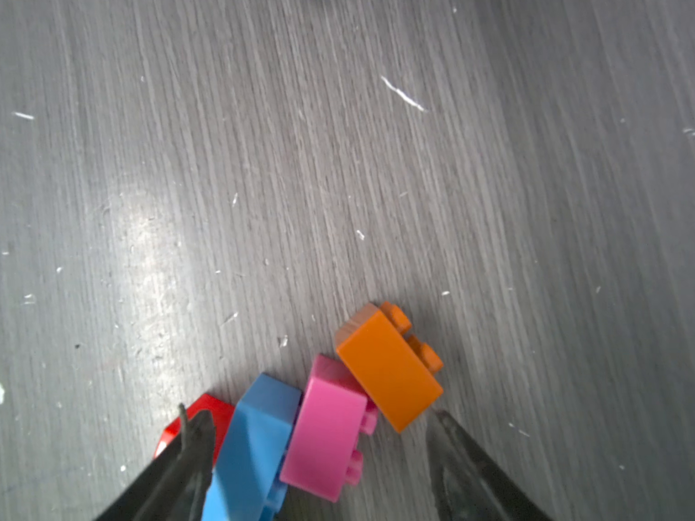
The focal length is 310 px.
The gripper should point straight at the orange brick. How far must it move in each in-plane direction?
=> Right by 0.7 inches, then up by 0.4 inches.
The orange brick: how far in front of the fingers, along the direction the hand points?
=> 0.3 inches.
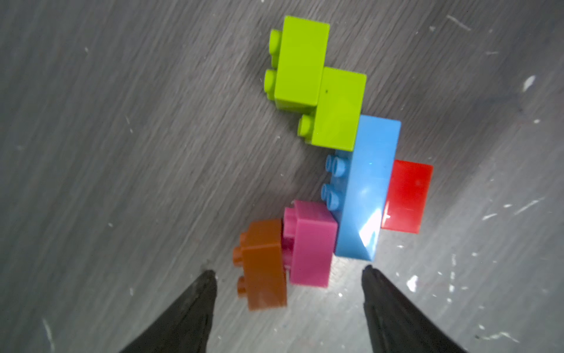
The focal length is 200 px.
The gripper should point straight at the orange brick near (263,265). How far must it move in each in-plane direction?
=> Left by 0.4 inches, then up by 0.5 inches.
